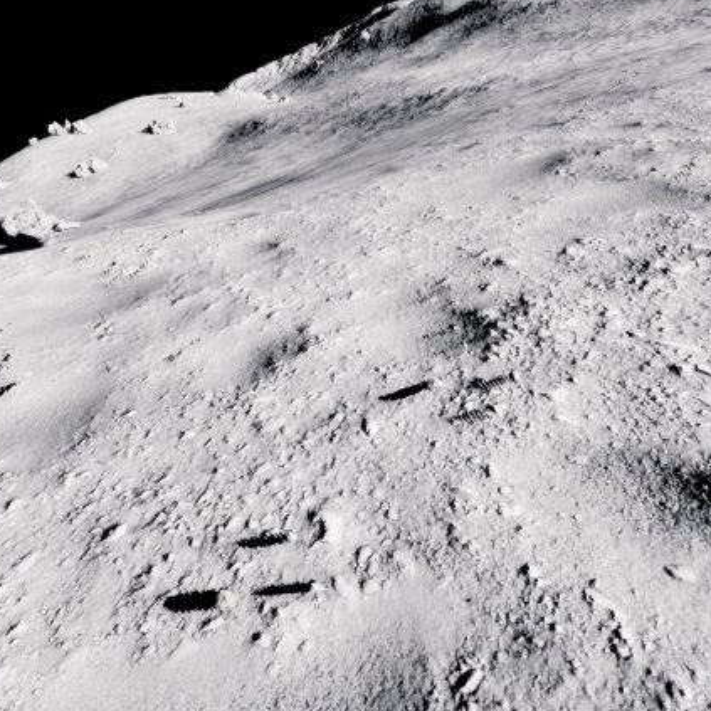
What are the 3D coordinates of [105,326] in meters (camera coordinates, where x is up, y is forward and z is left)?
(0.21, 3.92, 1.90)

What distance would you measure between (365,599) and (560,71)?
131 feet

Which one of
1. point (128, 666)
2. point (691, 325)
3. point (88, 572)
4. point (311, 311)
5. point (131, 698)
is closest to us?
point (131, 698)

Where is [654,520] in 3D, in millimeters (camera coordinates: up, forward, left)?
(-481, 1597, -848)

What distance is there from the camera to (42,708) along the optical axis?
1.34 meters

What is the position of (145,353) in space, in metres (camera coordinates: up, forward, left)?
(0.00, 3.48, 1.41)

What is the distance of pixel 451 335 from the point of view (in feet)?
9.31

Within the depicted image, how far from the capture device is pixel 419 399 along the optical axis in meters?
2.38

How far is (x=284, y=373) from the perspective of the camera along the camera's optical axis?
2830 mm

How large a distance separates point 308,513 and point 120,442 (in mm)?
1216

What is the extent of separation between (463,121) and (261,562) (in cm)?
1337

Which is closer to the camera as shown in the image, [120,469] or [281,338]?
[120,469]

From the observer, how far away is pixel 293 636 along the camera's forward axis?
56.3 inches

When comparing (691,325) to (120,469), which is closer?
(120,469)

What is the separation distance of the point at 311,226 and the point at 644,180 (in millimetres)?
2763

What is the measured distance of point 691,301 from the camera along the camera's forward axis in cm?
268

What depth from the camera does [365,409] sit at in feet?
7.83

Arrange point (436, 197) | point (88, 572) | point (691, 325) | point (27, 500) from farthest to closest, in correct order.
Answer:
1. point (436, 197)
2. point (691, 325)
3. point (27, 500)
4. point (88, 572)

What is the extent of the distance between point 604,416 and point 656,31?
59480 mm

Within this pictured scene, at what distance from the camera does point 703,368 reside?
219cm

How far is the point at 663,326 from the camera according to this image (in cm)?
252

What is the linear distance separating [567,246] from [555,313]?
0.96 m

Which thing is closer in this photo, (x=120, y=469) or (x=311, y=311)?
(x=120, y=469)
